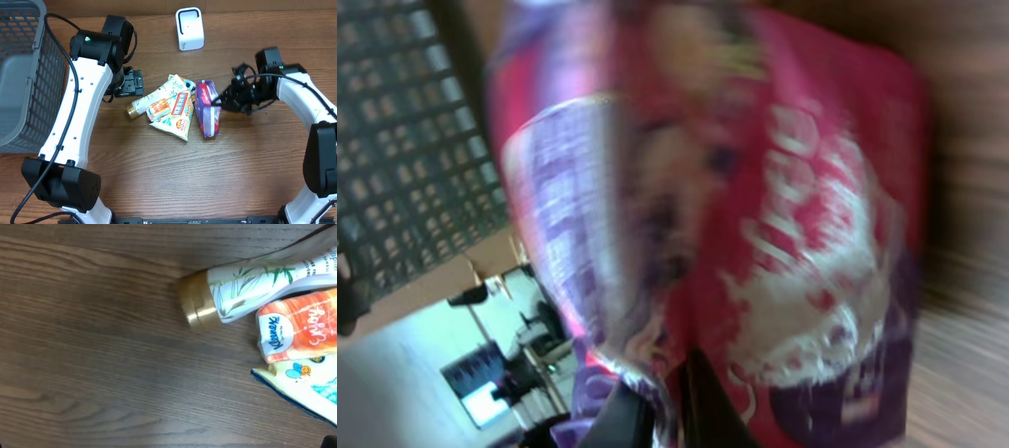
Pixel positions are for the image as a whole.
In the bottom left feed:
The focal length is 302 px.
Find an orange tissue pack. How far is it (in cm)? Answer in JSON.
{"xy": [317, 322], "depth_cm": 23.2}
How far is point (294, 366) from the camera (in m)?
0.25
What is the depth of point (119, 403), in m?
0.33
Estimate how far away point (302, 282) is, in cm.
21.3
